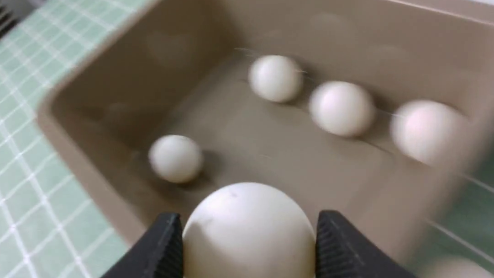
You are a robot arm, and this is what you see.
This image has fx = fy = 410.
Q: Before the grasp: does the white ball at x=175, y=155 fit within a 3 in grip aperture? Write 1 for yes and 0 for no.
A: 1
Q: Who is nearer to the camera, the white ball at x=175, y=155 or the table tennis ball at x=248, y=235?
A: The table tennis ball
